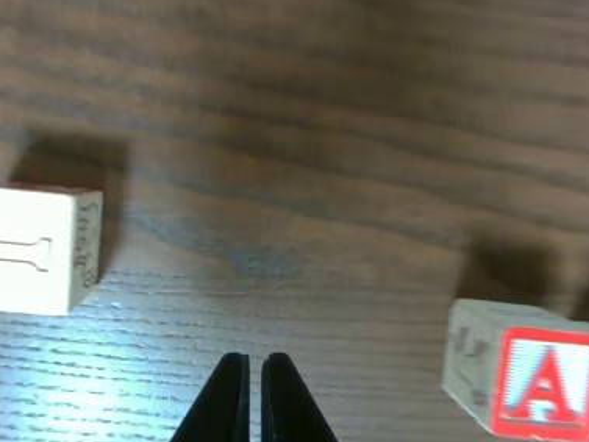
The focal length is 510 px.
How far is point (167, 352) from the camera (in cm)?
15.7
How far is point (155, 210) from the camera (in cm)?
15.5
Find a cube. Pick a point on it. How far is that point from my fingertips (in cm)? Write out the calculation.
Where the fingertips would meet: pixel (247, 378), depth: about 9.5 cm
Cube: pixel (24, 231), depth: about 12.3 cm
Forward = object depth - fingertip depth = 12.3 - 9.5 = 2.8 cm
Right of the fingertips: about -5.5 cm
Down from the fingertips: about -2.6 cm
Total distance = sqrt(forward^2 + right^2 + down^2) = sqrt(2.8^2 + (-5.5)^2 + (-2.6)^2) = 6.7 cm
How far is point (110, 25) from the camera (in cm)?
15.2
